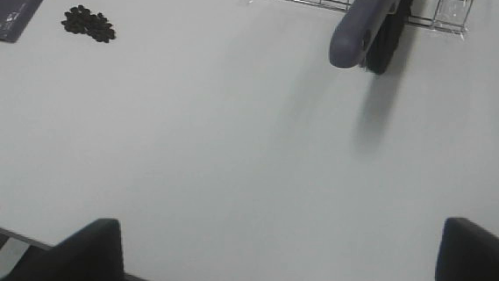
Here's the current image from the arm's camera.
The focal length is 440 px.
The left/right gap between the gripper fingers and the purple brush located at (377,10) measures 84 millimetres right.
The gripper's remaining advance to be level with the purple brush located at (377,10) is 268 millimetres.
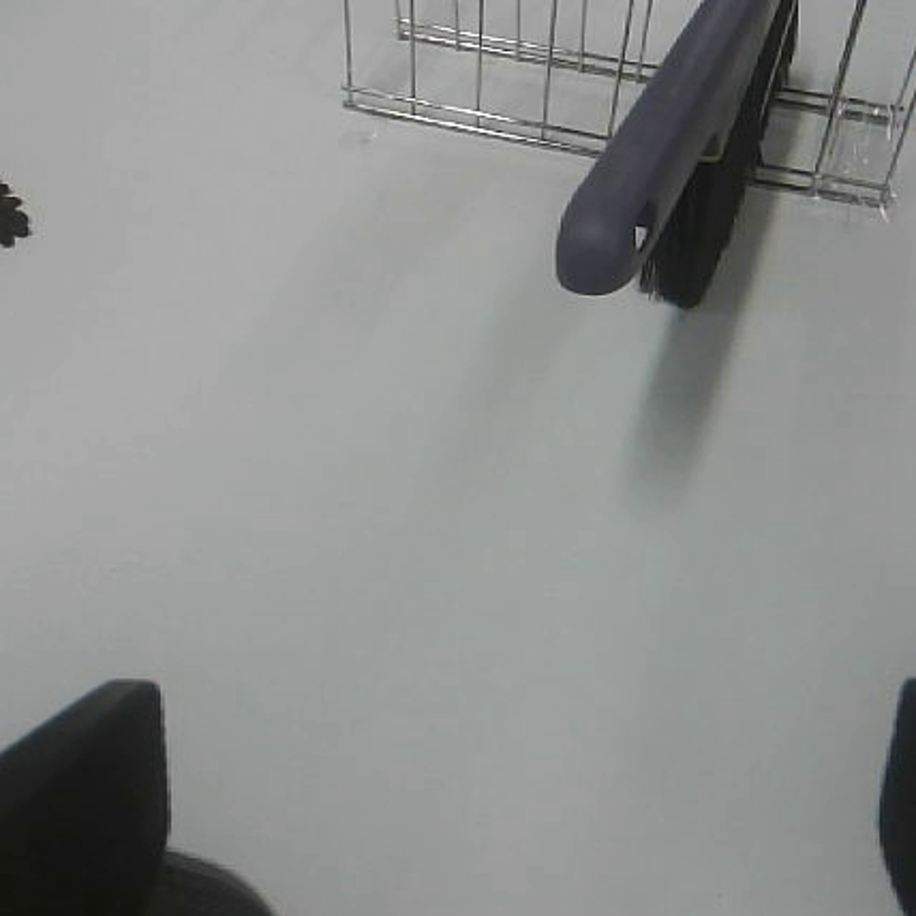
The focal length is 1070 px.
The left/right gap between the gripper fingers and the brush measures 52 millimetres right.
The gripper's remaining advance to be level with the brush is 271 millimetres.
